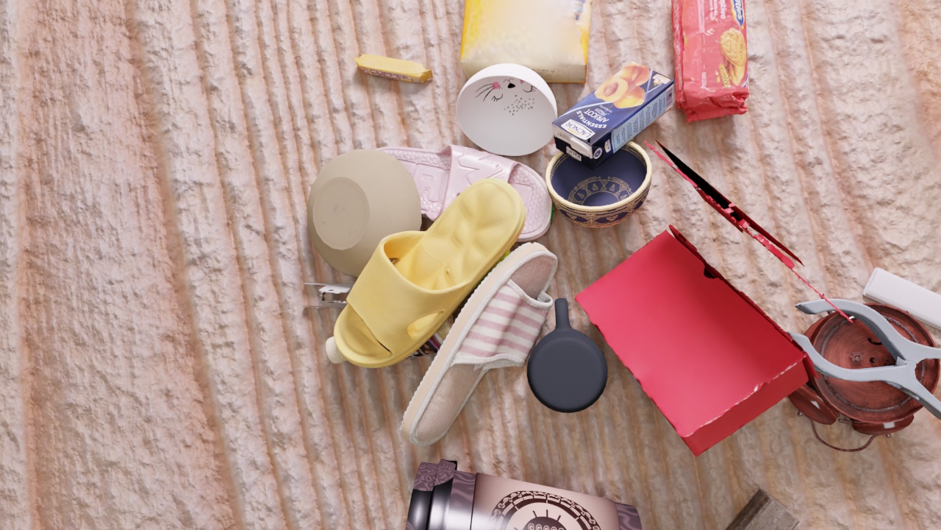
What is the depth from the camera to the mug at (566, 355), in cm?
72.9
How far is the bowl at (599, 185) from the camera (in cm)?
74.9
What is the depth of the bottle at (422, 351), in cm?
78.0
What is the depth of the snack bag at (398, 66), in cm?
82.2
